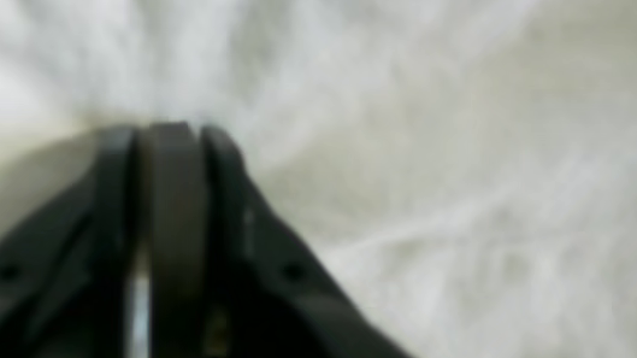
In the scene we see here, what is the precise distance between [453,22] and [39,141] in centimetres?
7.5

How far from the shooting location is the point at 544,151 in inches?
4.77

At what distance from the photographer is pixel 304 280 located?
0.086 meters

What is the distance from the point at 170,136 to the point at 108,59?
2.2 centimetres

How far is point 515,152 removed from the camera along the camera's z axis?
4.76 inches

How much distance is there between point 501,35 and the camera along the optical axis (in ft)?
0.396

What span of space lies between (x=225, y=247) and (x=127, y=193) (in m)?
0.017

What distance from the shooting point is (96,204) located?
0.293 feet

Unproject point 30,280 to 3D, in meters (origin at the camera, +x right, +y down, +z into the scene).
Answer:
(-0.036, 0.013, 0.077)

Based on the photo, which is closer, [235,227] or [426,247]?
[235,227]

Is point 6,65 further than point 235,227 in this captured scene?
Yes

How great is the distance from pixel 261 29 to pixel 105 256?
0.050m

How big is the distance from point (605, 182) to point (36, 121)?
0.325 ft

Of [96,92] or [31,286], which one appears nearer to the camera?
[31,286]

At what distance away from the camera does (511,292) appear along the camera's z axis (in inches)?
5.02

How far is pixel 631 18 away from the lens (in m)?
0.123

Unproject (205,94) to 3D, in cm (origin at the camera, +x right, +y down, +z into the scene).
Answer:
(-2.0, -1.5, 11.5)

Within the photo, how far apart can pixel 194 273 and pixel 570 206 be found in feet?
0.227

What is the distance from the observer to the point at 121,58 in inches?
4.41

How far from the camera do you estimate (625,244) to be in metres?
0.128

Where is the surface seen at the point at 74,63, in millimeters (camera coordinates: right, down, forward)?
(-44, -21, 112)
